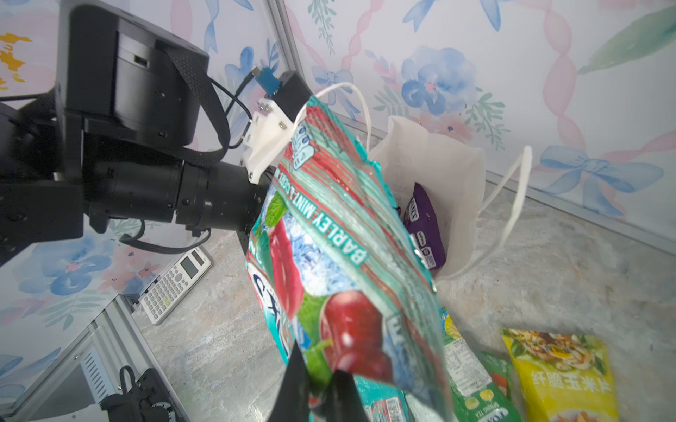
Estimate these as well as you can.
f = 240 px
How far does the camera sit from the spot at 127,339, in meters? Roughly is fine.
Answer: The camera is 0.53 meters from the spot at 127,339.
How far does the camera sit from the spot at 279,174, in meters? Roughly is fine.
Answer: The camera is 0.11 meters from the spot at 279,174.
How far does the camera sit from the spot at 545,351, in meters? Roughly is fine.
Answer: The camera is 0.34 meters from the spot at 545,351.
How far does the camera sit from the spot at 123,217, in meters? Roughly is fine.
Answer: The camera is 0.17 meters from the spot at 123,217.
